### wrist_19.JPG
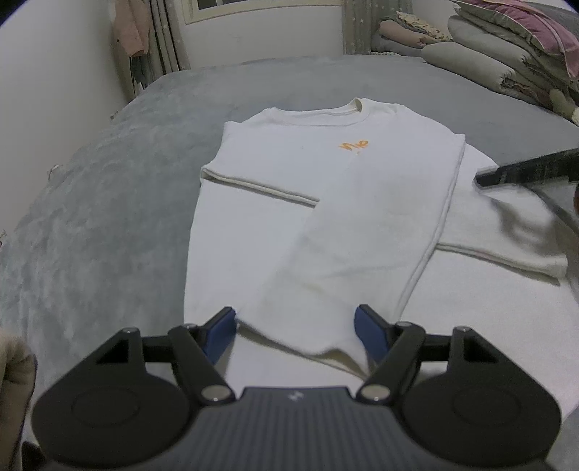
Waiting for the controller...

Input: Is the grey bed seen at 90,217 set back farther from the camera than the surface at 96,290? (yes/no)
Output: yes
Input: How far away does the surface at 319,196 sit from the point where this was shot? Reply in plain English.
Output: That's 22.7 cm.
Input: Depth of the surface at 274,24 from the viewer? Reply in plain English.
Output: The surface at 274,24 sits about 177.7 cm away.
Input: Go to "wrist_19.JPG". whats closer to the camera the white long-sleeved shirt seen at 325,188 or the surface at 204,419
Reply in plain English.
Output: The surface at 204,419, I think.
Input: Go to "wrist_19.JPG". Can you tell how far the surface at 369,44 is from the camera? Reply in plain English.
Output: The camera is 188.9 cm from the surface at 369,44.
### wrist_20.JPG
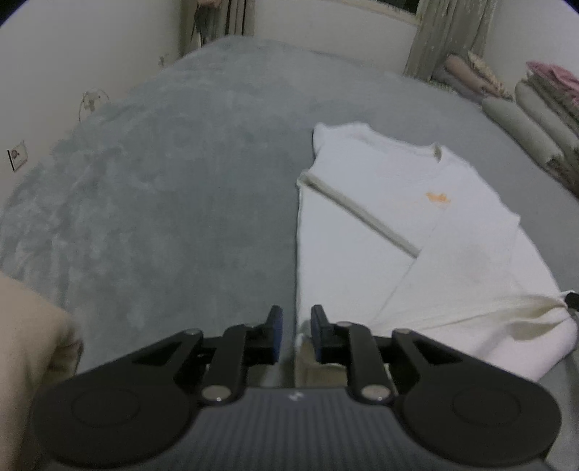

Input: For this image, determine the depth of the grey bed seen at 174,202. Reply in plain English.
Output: Estimated at 22.7 cm.
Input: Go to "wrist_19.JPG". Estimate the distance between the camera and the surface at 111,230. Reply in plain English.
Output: Estimated at 22.9 cm.
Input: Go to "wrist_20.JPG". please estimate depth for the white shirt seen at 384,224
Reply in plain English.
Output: About 25.0 cm from the camera.
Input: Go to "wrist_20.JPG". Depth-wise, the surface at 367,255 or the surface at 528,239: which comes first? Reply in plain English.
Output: It's the surface at 367,255.
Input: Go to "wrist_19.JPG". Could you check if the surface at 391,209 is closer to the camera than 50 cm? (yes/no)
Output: yes
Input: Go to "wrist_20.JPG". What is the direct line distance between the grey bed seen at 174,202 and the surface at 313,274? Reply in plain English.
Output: ~14.2 cm
